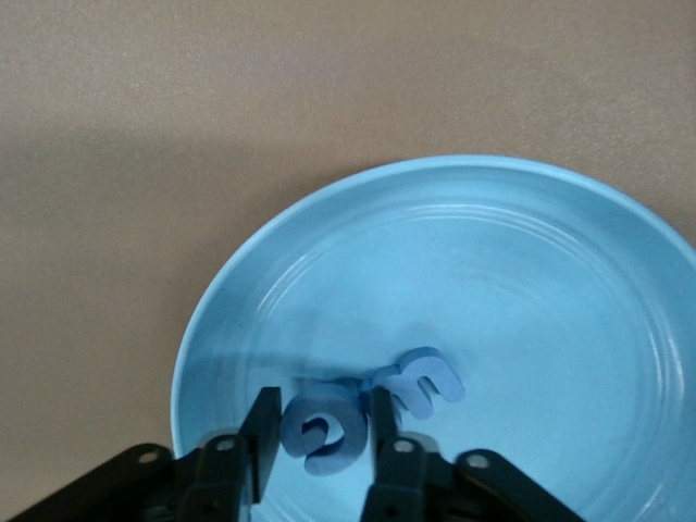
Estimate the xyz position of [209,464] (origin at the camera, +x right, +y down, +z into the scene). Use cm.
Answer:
(-3.7, 5.1, 10.8)

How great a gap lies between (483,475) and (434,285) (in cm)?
6.7

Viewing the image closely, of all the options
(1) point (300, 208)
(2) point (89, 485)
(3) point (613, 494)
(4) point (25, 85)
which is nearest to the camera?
(2) point (89, 485)

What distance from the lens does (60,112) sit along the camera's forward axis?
5.84 inches

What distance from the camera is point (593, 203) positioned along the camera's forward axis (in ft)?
0.415

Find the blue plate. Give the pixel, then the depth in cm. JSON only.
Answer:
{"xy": [609, 272], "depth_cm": 14.5}

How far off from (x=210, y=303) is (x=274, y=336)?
32mm

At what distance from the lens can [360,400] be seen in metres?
0.156

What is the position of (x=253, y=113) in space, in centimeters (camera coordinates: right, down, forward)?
(-3.4, -5.3, 14.6)

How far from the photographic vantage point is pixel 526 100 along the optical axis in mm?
141

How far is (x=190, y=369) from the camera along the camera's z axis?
0.475 ft

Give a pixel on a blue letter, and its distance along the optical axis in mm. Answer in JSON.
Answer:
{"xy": [317, 433], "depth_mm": 144}

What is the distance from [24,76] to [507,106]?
167 mm

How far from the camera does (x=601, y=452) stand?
0.167m

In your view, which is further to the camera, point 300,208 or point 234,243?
point 234,243

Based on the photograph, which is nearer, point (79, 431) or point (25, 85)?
point (25, 85)

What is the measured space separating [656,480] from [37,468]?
26.0 cm

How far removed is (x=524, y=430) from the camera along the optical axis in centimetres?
16.8

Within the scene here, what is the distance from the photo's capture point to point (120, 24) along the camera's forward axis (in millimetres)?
140
